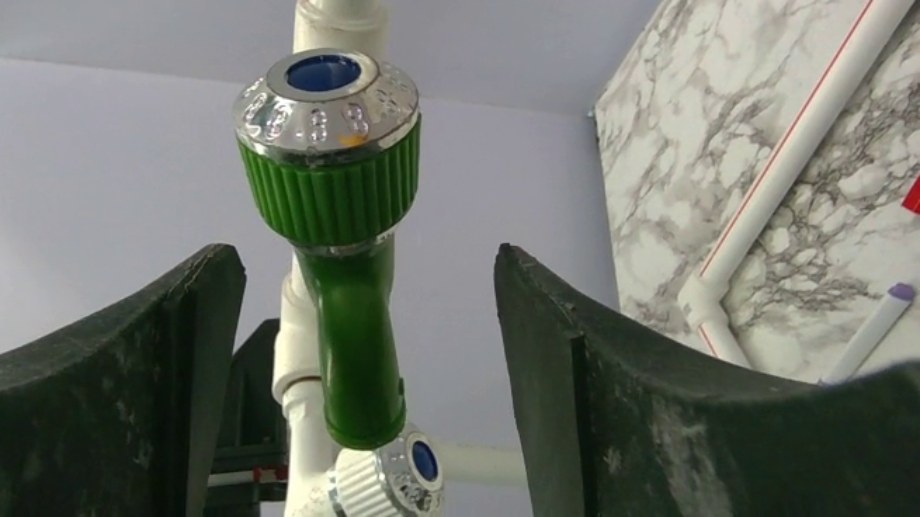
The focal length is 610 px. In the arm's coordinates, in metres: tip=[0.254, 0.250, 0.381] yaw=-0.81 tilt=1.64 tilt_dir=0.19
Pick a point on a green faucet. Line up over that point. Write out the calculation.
Green faucet: pixel (330, 187)
Spot straight below the gripper: right of the picture
Gap right in the picture ≈ 0.027 m (measured parallel to the ground, though from here the point appears left of the landing spot)
Gap up in the picture ≈ -0.026 m
Picture right, in the arm's axes = (cos(yaw), sin(yaw)) = (cos(-0.81), sin(-0.81)) = (0.689, -0.724)
Picture up, in the arm's axes = (-sin(yaw), cos(yaw)) = (0.724, 0.689)
Move = gap right × picture right + gap up × picture up = 0.027 × (0.689, -0.724) + (-0.026) × (0.724, 0.689) = (0.000, -0.037) m
Target = tip + move = (0.254, 0.250) + (0.000, -0.037) = (0.254, 0.213) m
Length of the move = √(0.000² + (-0.037)²) = 0.037 m
Lined up already (within 0.02 m)? 0.037 ≥ 0.02, so no
